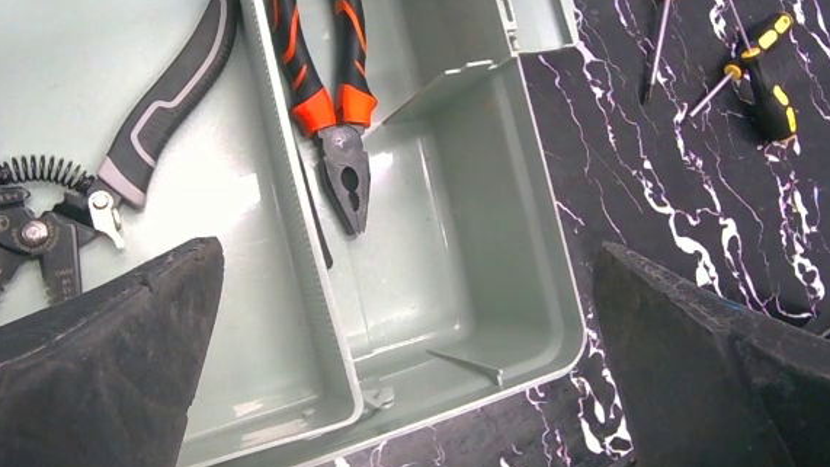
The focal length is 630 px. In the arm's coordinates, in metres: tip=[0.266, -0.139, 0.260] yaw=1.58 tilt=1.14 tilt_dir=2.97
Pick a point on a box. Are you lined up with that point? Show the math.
Box: pixel (410, 249)
Spot straight below the gripper: (326, 276)
Offset right in the picture ≈ 0.093 m
Offset up in the picture ≈ 0.031 m
Picture right, in the arm's axes = (cos(yaw), sin(yaw)) = (cos(1.58), sin(1.58)) = (-0.009, 1.000)
Picture up, in the arm's axes = (-sin(yaw), cos(yaw)) = (-1.000, -0.009)
Move = offset right × picture right + offset up × picture up = 0.093 × (-0.009, 1.000) + 0.031 × (-1.000, -0.009) = (-0.032, 0.093) m
Goal = tip + move = (0.266, -0.139) + (-0.032, 0.093) = (0.234, -0.046) m
Distance to move = √((-0.032)² + 0.093²) = 0.098 m
Lined up (within 0.02 m)? 0.098 ≥ 0.02, so no
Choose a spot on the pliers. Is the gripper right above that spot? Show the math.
Pliers: pixel (353, 104)
Spot straight below the gripper: (326, 276)
Offset right in the picture ≈ 0.047 m
Offset up in the picture ≈ 0.117 m
Picture right, in the arm's axes = (cos(yaw), sin(yaw)) = (cos(1.58), sin(1.58)) = (-0.009, 1.000)
Picture up, in the arm's axes = (-sin(yaw), cos(yaw)) = (-1.000, -0.009)
Move = offset right × picture right + offset up × picture up = 0.047 × (-0.009, 1.000) + 0.117 × (-1.000, -0.009) = (-0.117, 0.046) m
Goal = tip + move = (0.266, -0.139) + (-0.117, 0.046) = (0.149, -0.093) m
Distance to move = √((-0.117)² + 0.046²) = 0.126 m
Lined up (within 0.02 m)? 0.126 ≥ 0.02, so no
